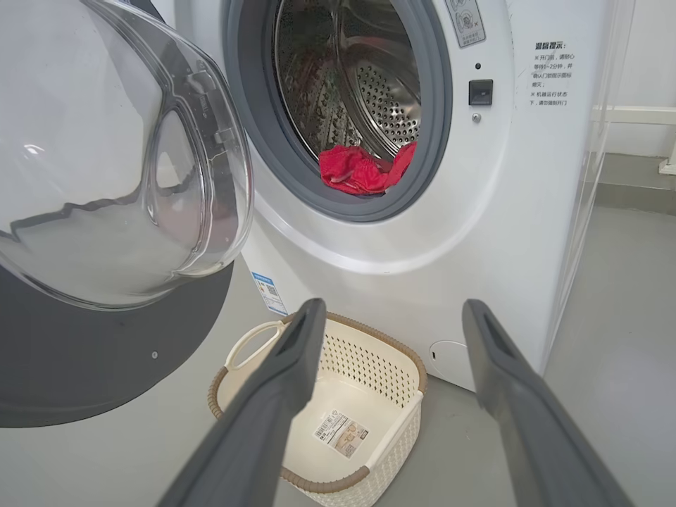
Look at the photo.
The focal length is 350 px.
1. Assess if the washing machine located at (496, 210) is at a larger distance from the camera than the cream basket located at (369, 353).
Nope.
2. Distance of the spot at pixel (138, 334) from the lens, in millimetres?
The camera is 377 mm from the spot at pixel (138, 334).
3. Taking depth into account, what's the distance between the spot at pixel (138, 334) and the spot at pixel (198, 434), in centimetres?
It comes to 37.7 cm.
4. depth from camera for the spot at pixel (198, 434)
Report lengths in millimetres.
650 mm, roughly.
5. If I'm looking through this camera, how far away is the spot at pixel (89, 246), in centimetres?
Roughly 30.0 cm.
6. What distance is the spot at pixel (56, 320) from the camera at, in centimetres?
Approximately 30.3 cm.
